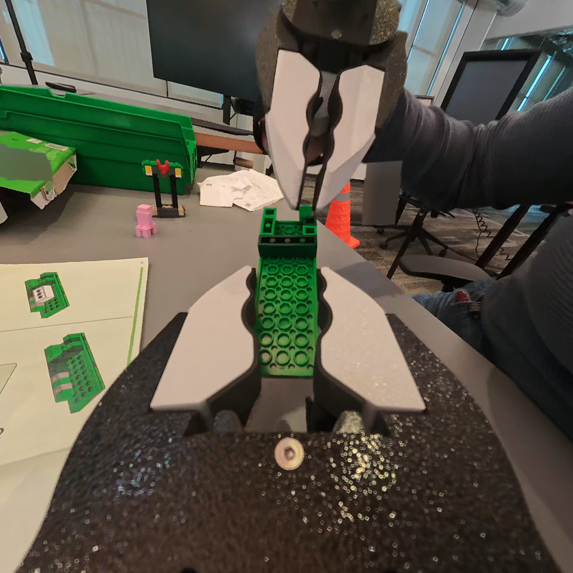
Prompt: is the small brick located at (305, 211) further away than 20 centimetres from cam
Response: no

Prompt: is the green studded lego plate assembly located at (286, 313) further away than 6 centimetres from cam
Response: yes

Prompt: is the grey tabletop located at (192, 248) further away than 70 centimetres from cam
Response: no

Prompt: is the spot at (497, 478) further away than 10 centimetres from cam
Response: no

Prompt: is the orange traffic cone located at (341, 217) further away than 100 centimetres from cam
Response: yes

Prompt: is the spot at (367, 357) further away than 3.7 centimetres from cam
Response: yes

